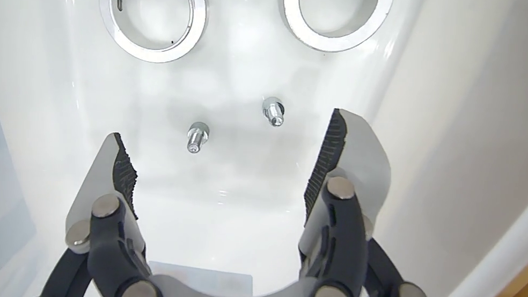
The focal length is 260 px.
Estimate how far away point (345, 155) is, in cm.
9.2
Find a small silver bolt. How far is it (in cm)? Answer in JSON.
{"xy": [198, 135], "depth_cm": 15.4}
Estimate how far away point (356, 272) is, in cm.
6.5
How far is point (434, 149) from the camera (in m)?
0.164
